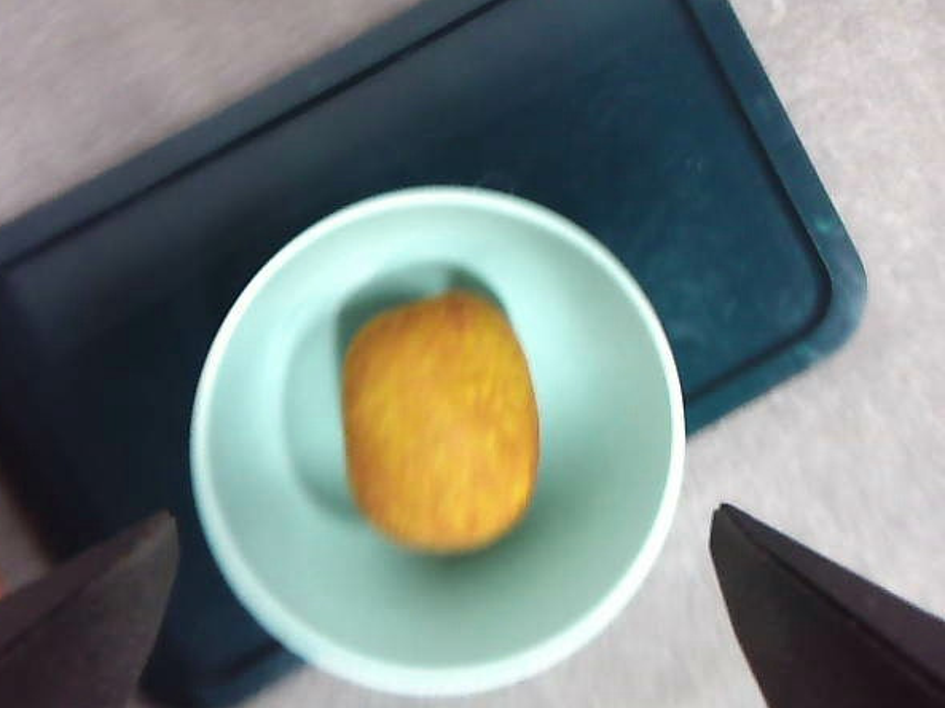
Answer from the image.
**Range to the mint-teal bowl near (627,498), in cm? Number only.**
19.2

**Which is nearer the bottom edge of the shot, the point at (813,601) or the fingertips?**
the point at (813,601)

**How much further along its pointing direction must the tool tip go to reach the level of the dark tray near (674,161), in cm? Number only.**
13.8

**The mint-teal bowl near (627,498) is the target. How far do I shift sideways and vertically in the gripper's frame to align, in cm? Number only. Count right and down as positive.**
(4.7, 3.2)

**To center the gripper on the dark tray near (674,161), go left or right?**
right

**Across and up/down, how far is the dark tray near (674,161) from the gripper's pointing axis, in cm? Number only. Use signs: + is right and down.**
(7.3, -4.7)

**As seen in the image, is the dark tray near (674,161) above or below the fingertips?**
above

